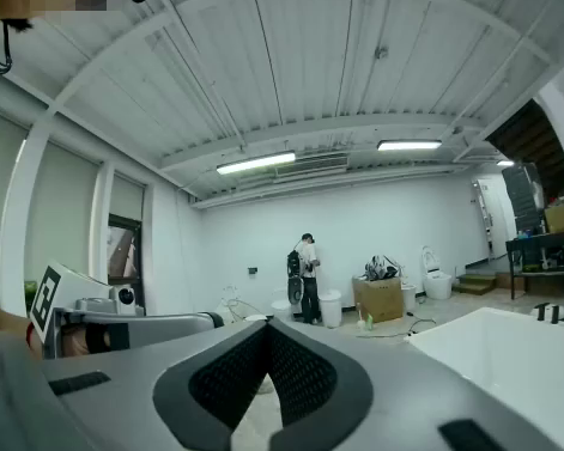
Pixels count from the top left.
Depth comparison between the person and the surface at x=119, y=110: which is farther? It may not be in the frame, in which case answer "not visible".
the person
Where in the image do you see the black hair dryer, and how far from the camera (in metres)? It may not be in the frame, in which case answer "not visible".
not visible
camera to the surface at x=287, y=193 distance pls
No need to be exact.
3.8 meters
